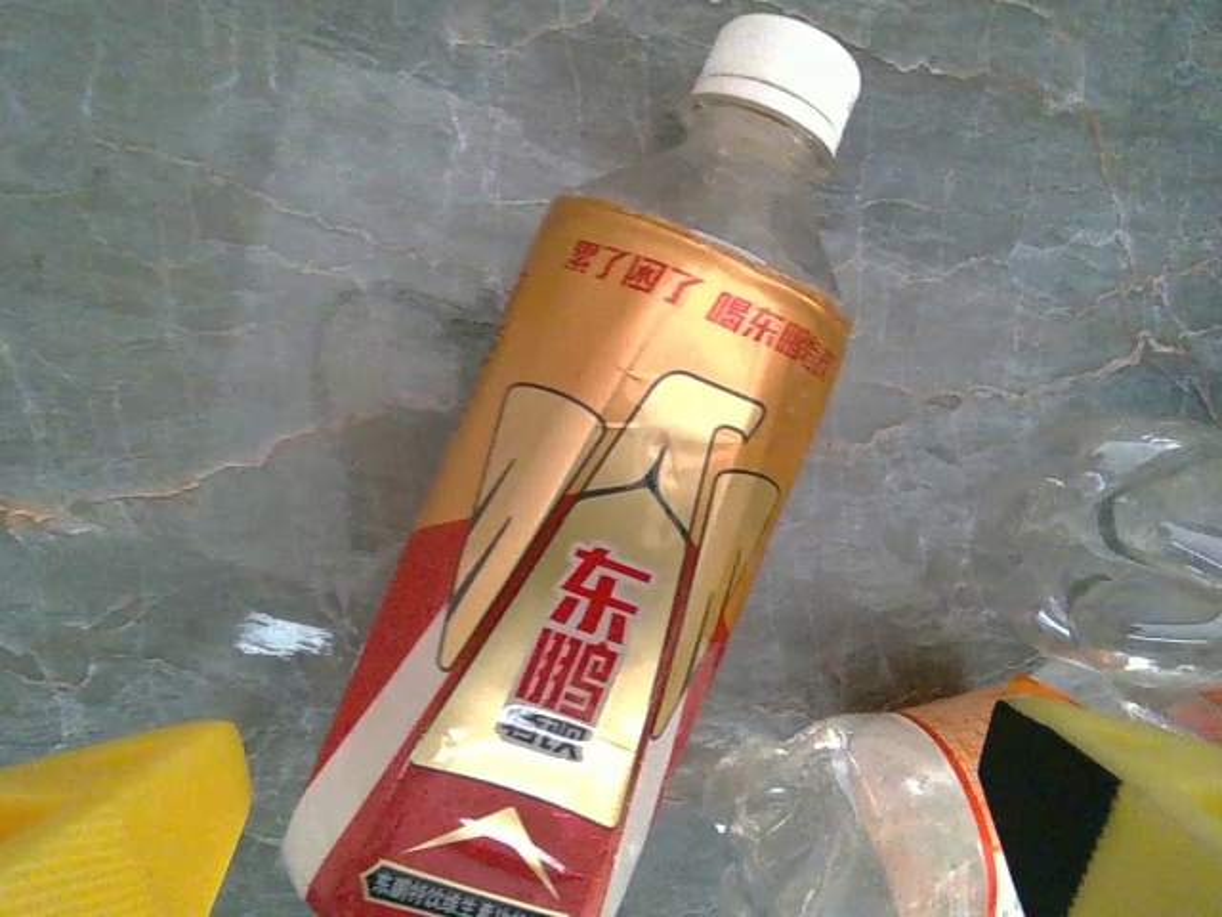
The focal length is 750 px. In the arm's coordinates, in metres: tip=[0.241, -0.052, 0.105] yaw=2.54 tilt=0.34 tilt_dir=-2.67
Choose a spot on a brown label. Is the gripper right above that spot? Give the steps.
Brown label: at (631, 447)
Spot straight below the gripper: (581, 641)
Gap right in the picture ≈ 0.010 m
Gap up in the picture ≈ 0.032 m
Picture right, in the arm's axes = (cos(yaw), sin(yaw)) = (cos(2.54), sin(2.54)) = (-0.824, 0.566)
Picture up, in the arm's axes = (-sin(yaw), cos(yaw)) = (-0.566, -0.824)
Move = gap right · picture right + gap up · picture up = 0.010 · (-0.824, 0.566) + 0.032 · (-0.566, -0.824) = (-0.026, -0.021) m
Target = tip + move = (0.241, -0.052) + (-0.026, -0.021) = (0.215, -0.073) m
Length of the move = √((-0.026)² + (-0.021)²) = 0.033 m
Lined up (within 0.02 m)? 0.033 ≥ 0.02, so no
